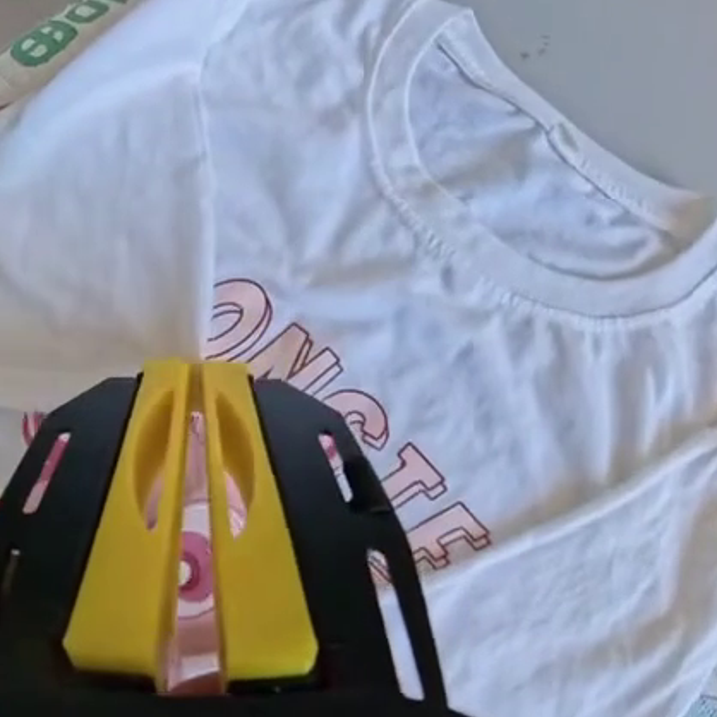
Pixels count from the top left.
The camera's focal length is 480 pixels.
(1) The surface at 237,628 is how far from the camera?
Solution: roughly 5.9 centimetres
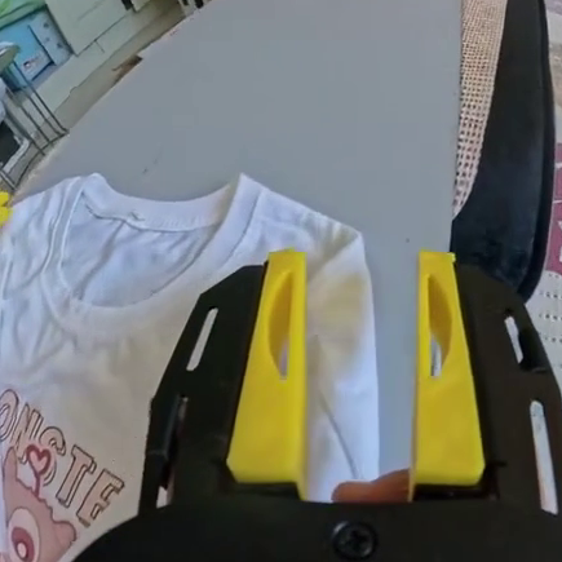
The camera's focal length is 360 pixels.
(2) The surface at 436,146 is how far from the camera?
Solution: roughly 28.4 centimetres
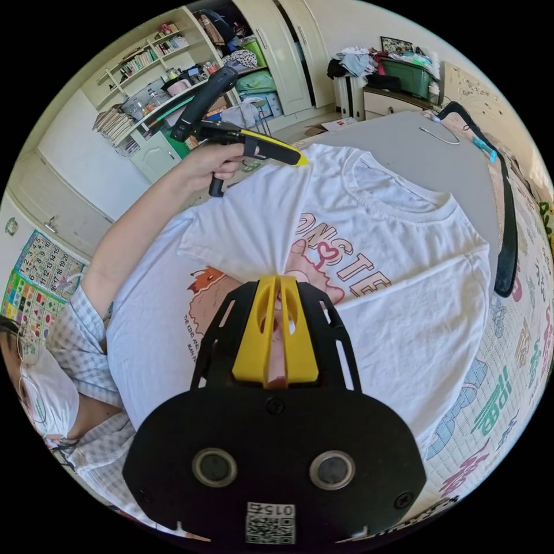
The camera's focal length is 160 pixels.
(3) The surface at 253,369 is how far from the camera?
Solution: roughly 6.0 centimetres
